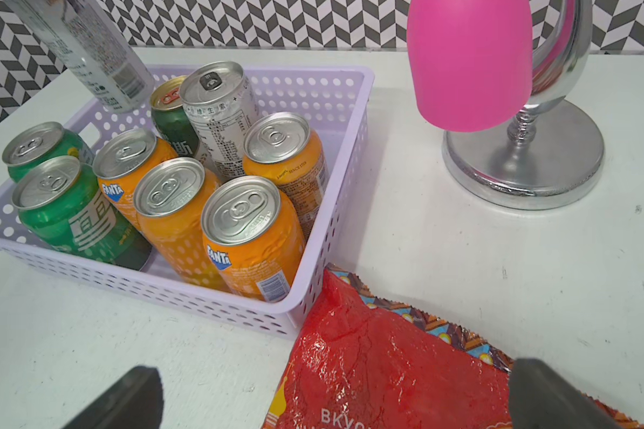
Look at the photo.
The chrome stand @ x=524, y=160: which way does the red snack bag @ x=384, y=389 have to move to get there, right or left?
right
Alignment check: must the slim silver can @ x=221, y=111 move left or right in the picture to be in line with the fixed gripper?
right
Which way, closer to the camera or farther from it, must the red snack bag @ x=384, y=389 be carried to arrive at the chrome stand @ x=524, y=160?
farther
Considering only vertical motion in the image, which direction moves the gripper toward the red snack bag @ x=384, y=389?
down
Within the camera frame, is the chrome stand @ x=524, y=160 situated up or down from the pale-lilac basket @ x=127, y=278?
up
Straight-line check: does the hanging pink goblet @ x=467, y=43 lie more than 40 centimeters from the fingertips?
no
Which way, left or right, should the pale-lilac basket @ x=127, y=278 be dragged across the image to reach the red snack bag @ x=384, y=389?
right
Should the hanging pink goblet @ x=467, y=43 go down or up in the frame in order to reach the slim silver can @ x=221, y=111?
down
